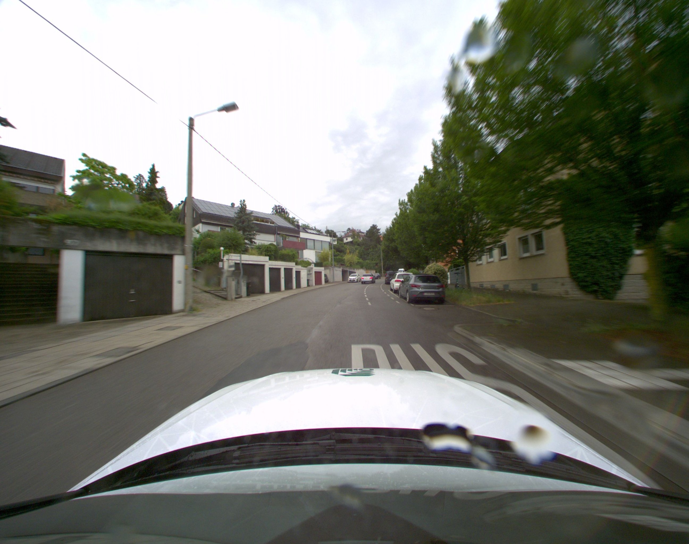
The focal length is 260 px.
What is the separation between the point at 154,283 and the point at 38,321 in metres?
3.54

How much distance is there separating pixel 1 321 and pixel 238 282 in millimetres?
8682

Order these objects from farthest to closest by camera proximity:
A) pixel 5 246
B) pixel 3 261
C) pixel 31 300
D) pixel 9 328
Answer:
1. pixel 3 261
2. pixel 31 300
3. pixel 9 328
4. pixel 5 246

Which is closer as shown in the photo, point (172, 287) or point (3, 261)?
point (172, 287)

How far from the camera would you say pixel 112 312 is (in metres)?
8.99

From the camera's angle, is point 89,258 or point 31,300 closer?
point 89,258

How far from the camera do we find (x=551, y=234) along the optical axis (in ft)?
39.4

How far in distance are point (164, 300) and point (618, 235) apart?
60.3ft

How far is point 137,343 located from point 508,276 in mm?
17425

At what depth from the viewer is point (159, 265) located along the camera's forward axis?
33.0ft

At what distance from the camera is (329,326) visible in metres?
7.31

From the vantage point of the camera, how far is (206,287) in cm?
1822

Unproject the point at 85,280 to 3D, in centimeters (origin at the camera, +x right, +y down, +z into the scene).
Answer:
(-879, 31, 861)

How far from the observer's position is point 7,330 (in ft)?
25.6

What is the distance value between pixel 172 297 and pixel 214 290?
7.32 m

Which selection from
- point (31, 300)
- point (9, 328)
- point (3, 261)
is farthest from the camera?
point (3, 261)

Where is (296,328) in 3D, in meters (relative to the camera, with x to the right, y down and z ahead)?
(-1.46, 1.59, 7.19)

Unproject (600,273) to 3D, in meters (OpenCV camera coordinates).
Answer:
(10.43, 0.11, 10.73)

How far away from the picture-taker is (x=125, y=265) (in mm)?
9348

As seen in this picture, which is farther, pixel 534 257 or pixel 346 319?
pixel 534 257

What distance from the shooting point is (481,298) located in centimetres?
1221

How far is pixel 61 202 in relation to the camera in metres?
23.0

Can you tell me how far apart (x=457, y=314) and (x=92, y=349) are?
32.7 ft
